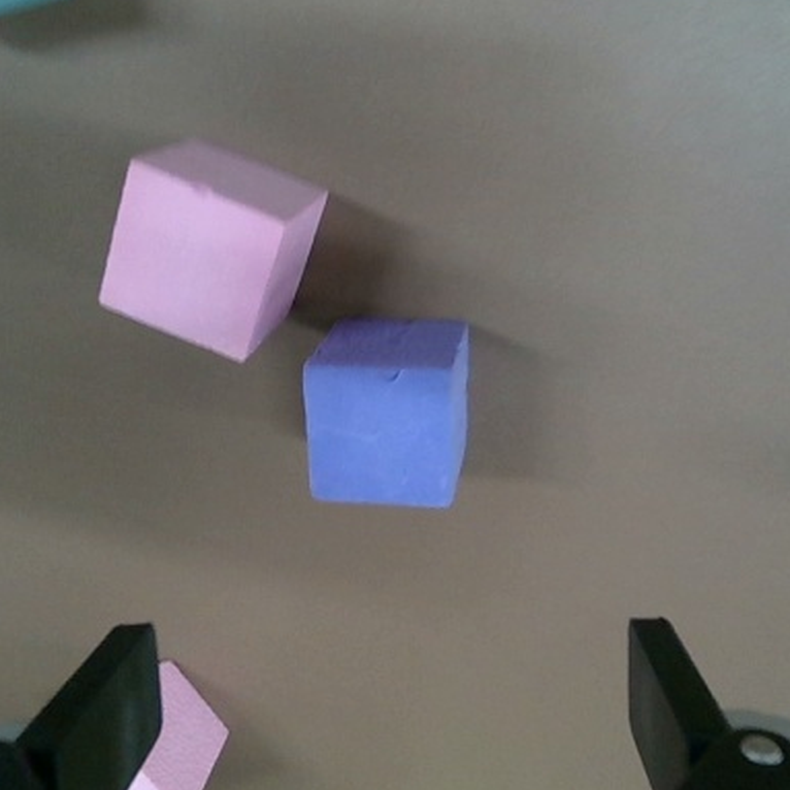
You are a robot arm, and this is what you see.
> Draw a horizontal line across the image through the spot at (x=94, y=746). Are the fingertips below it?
no
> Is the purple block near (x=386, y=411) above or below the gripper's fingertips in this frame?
above
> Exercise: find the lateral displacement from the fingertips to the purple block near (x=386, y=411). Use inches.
left: 0.4
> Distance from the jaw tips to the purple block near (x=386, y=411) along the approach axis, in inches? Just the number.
5.7
